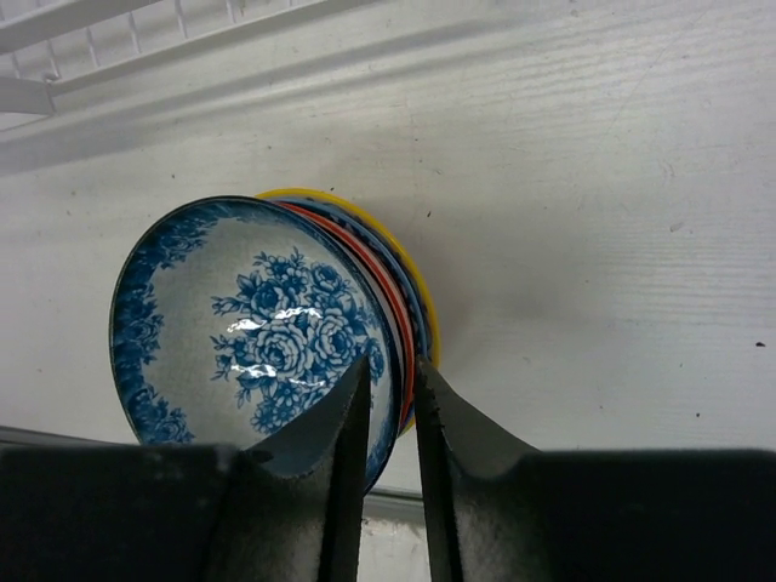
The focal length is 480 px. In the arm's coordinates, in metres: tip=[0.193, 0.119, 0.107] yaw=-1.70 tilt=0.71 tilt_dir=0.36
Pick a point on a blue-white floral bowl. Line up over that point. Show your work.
Blue-white floral bowl: at (255, 327)
Where the gripper would land: (399, 350)
Error right in the image ≈ -0.076 m
Error up in the image ≈ -0.010 m (measured in the arm's xy plane; from this camera angle, the point appears above the landing spot)
Image right, in the arm's axes = (cos(yaw), sin(yaw)) = (cos(-1.70), sin(-1.70)) = (-0.129, -0.992)
Image up, in the arm's axes = (-sin(yaw), cos(yaw)) = (0.992, -0.129)
Move = error right × image right + error up × image up = -0.076 × (-0.129, -0.992) + (-0.010) × (0.992, -0.129) = (0.000, 0.077) m
New position = tip + move = (0.193, 0.119) + (0.000, 0.077) = (0.193, 0.196) m
Distance to move = √(0.000² + 0.077²) = 0.077 m
Lined up before moving (within 0.02 m)? 0.077 ≥ 0.02, so no
